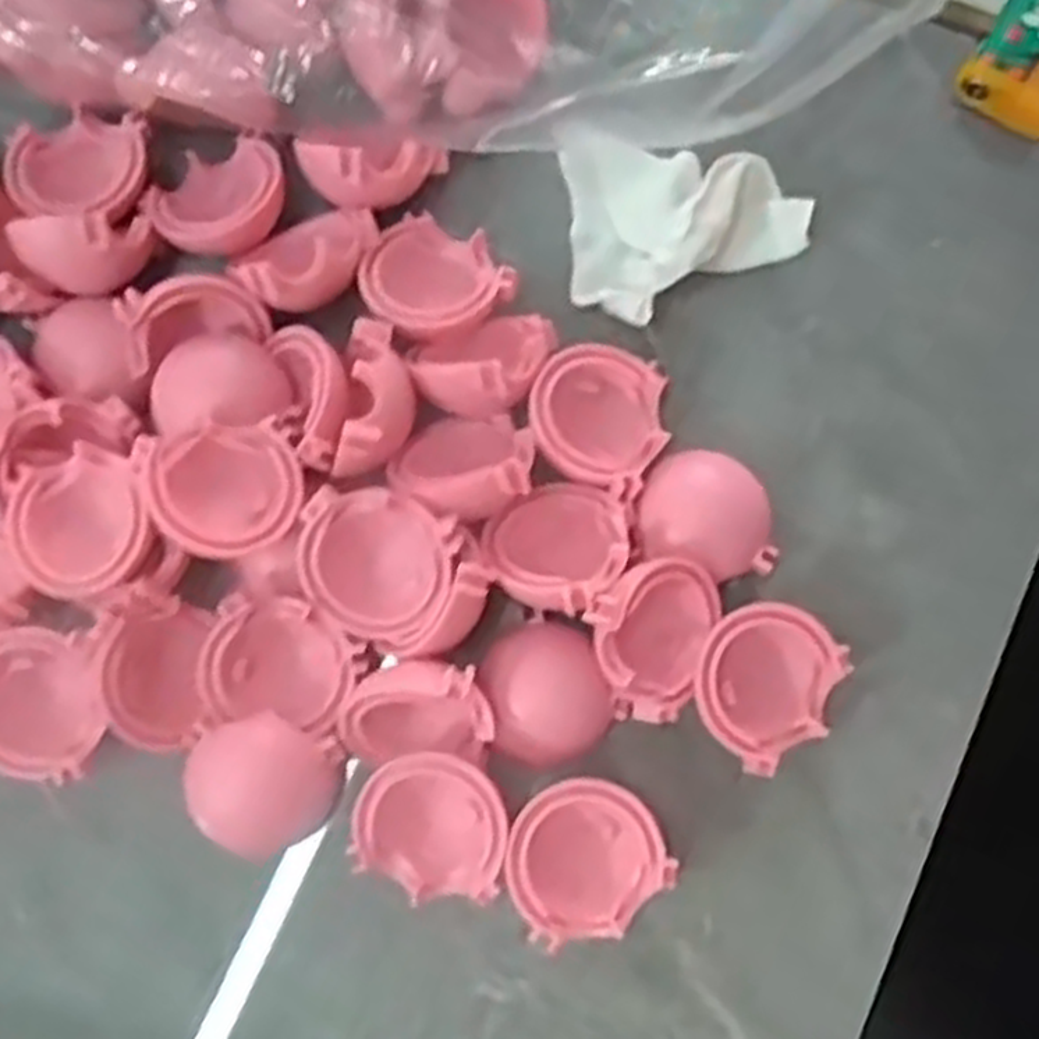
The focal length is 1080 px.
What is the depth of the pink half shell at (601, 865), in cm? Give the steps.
Edges: (504, 864), (678, 864)
Actual span ≈ 3.4 cm
Apparent span = 678 − 504 = 174 px
Distance from the camera = focal length × actual span ÷ apparent span = 1080 × 3.4 ÷ 174 = 21.1 cm
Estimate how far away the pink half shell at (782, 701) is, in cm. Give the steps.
Edges: (710, 734), (825, 627)
Actual span ≈ 3.1 cm
Apparent span = √((825 − 710)² + (734 − 627)²) = 157 px
Distance from the camera = focal length × actual span ÷ apparent span = 1080 × 3.1 ÷ 157 = 21.3 cm
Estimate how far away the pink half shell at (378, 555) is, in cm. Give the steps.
Edges: (296, 546), (461, 545)
Actual span ≈ 3.3 cm
Apparent span = √((461 − 296)² + (546 − 545)²) = 165 px
Distance from the camera = focal length × actual span ÷ apparent span = 1080 × 3.3 ÷ 165 = 21.6 cm
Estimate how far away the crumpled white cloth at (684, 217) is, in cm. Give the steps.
Edges: (570, 225), (810, 225)
Actual span ≈ 5.2 cm
Apparent span = 810 − 570 = 240 px
Distance from the camera = focal length × actual span ÷ apparent span = 1080 × 5.2 ÷ 240 = 23.4 cm
